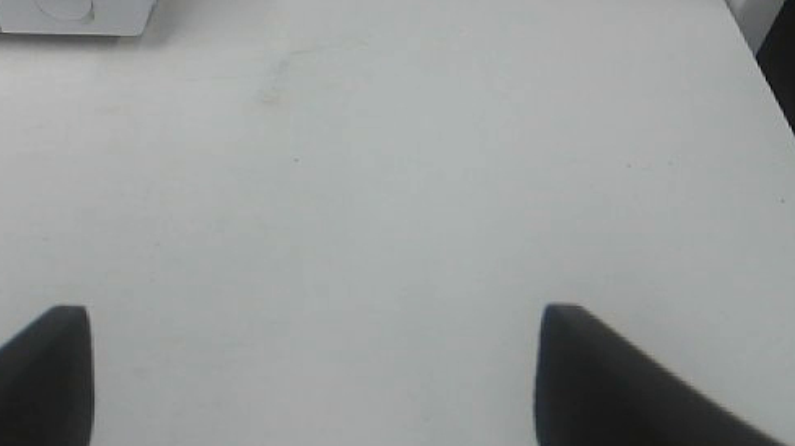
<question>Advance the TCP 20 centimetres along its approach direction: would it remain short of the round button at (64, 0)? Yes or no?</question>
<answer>yes</answer>
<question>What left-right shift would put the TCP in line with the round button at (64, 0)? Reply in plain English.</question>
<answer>The left/right gap between the gripper fingers and the round button at (64, 0) measures 14.8 centimetres to the left.</answer>
